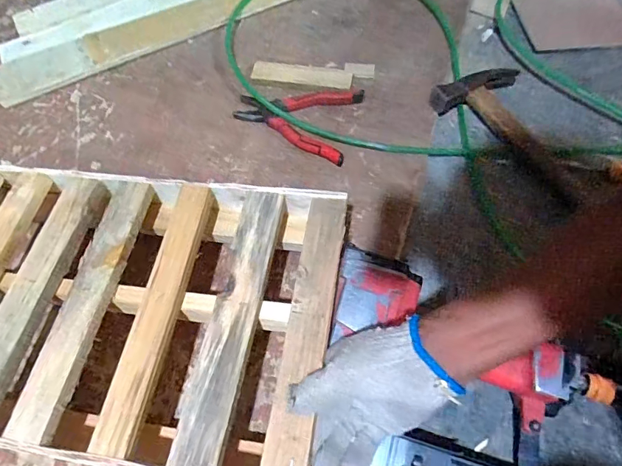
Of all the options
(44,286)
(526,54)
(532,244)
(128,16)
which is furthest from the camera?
(128,16)

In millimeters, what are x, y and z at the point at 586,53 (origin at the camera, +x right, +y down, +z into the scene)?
(436, -284, 691)

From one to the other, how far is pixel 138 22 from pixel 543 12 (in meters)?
0.739

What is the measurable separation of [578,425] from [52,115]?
83.3cm

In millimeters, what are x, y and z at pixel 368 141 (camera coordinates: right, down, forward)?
(81, -129, 613)

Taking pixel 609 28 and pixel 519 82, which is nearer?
pixel 519 82

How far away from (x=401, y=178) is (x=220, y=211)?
247 mm

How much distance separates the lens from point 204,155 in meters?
0.641

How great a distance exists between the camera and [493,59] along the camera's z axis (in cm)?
71.9

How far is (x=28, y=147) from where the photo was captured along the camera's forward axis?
0.666 m

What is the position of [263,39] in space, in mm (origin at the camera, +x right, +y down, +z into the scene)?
(-82, -336, 758)

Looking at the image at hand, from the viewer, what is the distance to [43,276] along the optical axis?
0.463 meters

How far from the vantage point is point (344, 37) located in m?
0.751

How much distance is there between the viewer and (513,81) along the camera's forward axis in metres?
0.662

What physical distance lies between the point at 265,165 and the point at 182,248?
0.211 meters

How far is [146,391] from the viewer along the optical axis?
15.72 inches

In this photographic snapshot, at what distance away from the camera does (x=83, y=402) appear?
47.2 cm

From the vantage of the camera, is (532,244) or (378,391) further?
(532,244)

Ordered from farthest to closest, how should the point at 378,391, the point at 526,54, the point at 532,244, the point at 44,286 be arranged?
the point at 526,54 → the point at 532,244 → the point at 44,286 → the point at 378,391

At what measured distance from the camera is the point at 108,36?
75.1cm

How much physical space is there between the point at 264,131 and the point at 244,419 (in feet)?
1.294

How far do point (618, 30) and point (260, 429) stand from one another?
0.969 meters

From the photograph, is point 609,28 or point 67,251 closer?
point 67,251
